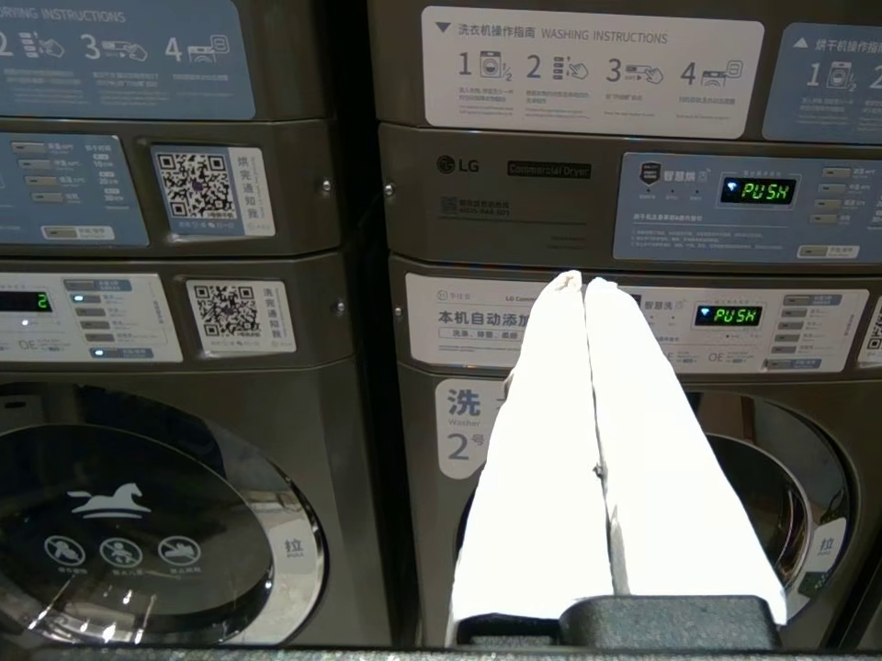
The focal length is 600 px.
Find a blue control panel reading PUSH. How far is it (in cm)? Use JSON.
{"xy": [741, 209], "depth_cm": 57.4}
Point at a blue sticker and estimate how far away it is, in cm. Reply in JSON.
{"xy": [876, 85], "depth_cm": 52.5}
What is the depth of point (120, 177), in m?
0.544
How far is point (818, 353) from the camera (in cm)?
66.5
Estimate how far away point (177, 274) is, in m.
0.599
